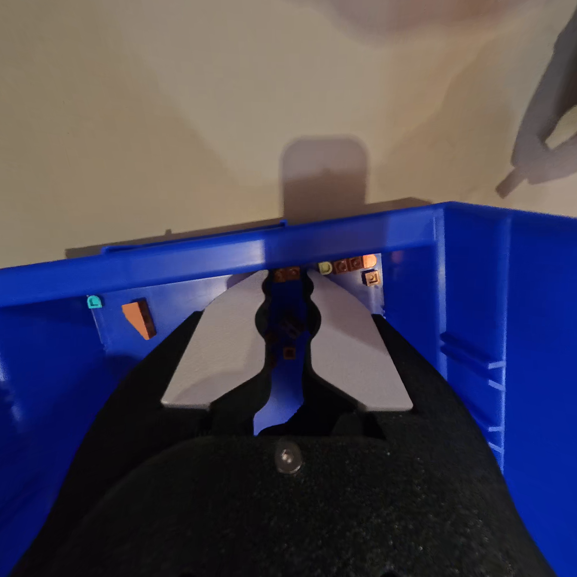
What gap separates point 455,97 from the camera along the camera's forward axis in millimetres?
130

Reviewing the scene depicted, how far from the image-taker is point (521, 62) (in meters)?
0.126

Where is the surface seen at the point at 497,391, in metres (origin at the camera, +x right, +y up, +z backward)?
(0.068, -0.034, -0.079)

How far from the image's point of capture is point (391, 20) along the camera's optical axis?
12.4cm

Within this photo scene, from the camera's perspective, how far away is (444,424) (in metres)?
0.060

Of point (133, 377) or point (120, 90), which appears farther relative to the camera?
point (120, 90)

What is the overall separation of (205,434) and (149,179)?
0.140 metres

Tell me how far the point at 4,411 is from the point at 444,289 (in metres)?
0.196

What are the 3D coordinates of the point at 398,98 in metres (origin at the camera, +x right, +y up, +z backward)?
(0.059, 0.102, -0.131)

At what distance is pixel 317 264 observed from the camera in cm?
14.4

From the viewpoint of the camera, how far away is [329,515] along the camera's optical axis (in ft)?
0.139

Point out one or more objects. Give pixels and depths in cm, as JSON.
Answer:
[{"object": "blue bin", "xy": [187, 259], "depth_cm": 9.7}, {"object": "brown brick", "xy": [287, 274], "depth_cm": 14.2}]

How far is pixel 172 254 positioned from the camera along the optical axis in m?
0.096

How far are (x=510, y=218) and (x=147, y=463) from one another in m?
0.107

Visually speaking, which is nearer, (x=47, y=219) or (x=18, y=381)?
(x=18, y=381)

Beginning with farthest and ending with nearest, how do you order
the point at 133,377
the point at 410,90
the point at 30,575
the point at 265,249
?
the point at 410,90 > the point at 265,249 > the point at 133,377 > the point at 30,575

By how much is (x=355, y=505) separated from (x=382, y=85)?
0.575ft

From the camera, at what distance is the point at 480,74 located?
0.128 meters
